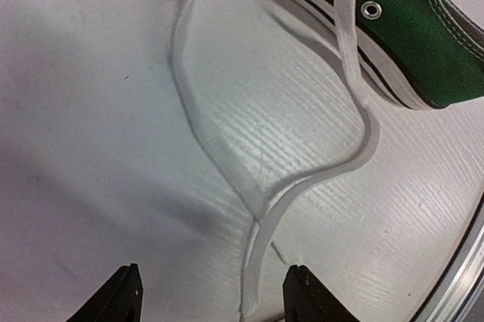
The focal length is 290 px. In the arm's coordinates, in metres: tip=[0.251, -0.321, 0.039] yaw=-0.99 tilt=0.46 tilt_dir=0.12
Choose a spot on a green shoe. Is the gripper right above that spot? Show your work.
Green shoe: pixel (425, 54)
Going straight down, the gripper lands at: (200, 237)
Offset right in the picture: about 0.094 m
Offset up in the picture: about 0.087 m
Picture right, in the arm's axes = (cos(yaw), sin(yaw)) = (cos(-0.99), sin(-0.99)) = (0.549, -0.836)
Picture up, in the arm's axes = (-sin(yaw), cos(yaw)) = (0.836, 0.549)
Move = offset right * picture right + offset up * picture up = 0.094 * (0.549, -0.836) + 0.087 * (0.836, 0.549) = (0.124, -0.031) m
Goal = tip + move = (0.251, -0.321) + (0.124, -0.031) = (0.375, -0.352) m
Distance to move = sqrt(0.124^2 + (-0.031)^2) = 0.128 m
Lined up (within 0.02 m)? 0.128 >= 0.02, so no
